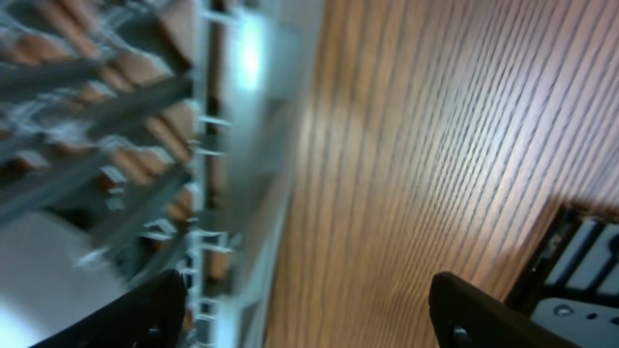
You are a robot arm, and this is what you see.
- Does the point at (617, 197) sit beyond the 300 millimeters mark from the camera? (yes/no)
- no
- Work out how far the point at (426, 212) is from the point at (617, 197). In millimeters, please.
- 114 millimeters
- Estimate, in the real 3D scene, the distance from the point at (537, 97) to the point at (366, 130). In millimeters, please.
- 95 millimeters
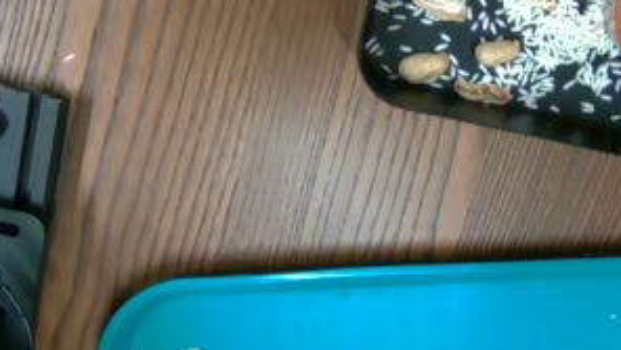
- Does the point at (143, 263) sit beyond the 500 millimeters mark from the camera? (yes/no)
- no
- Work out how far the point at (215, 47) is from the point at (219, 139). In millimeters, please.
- 45 millimeters
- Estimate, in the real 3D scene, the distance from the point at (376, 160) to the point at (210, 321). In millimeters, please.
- 121 millimeters
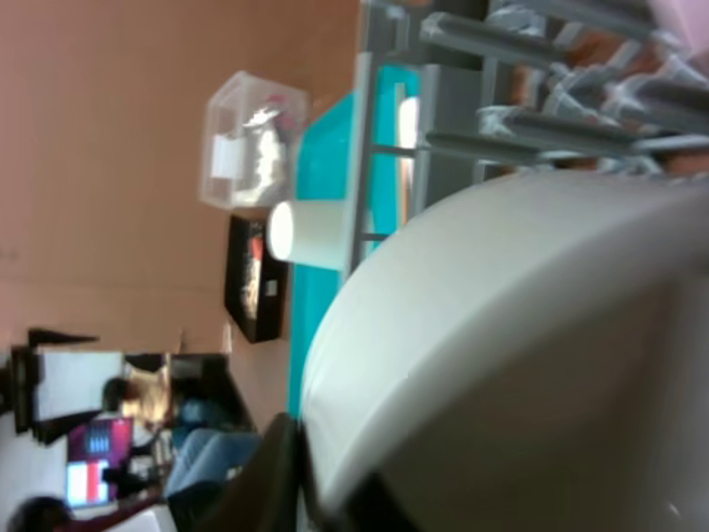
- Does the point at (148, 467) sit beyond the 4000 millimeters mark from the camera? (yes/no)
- no
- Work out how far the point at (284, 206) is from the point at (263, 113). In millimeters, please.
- 240 millimeters
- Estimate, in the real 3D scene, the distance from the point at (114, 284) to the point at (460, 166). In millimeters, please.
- 878 millimeters
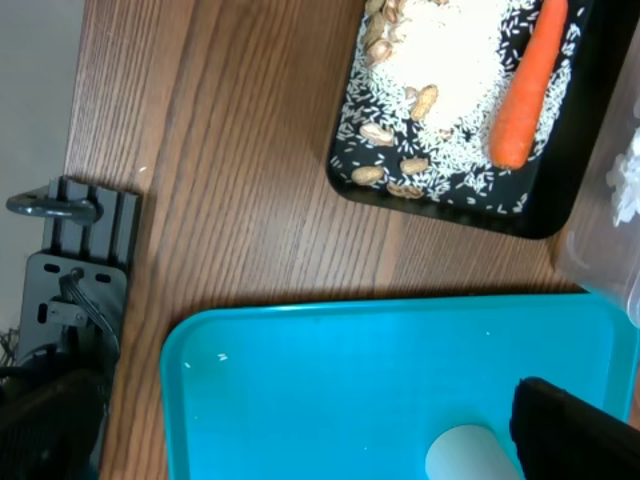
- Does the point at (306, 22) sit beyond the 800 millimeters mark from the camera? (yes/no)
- no
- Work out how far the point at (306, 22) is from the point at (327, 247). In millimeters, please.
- 167 millimeters
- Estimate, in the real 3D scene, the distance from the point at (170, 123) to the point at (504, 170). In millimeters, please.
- 261 millimeters
